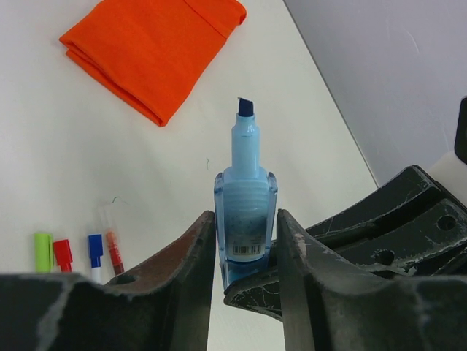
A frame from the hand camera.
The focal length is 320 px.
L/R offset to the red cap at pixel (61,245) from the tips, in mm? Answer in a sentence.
Relative to the jaws, the side-to-side position of the red cap at pixel (61,245) is 181 mm to the left.

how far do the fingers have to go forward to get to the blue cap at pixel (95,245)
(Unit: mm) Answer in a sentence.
The remaining forward travel before the fingers are even with the blue cap at pixel (95,245) is 70 mm.

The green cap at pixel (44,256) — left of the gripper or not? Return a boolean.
True

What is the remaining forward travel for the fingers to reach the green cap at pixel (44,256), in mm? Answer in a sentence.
Counting only the direction the gripper points, the green cap at pixel (44,256) is ahead of the jaw tips by 50 mm.

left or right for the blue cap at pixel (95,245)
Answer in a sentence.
Relative to the end effector, the blue cap at pixel (95,245) falls on the left.

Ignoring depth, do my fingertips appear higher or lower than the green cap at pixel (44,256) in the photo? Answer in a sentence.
The fingertips are higher in the photo.

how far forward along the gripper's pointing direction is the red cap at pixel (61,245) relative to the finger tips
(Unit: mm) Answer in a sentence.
Projected onto the approach axis, the distance from the fingertips to the red cap at pixel (61,245) comes to 62 mm.

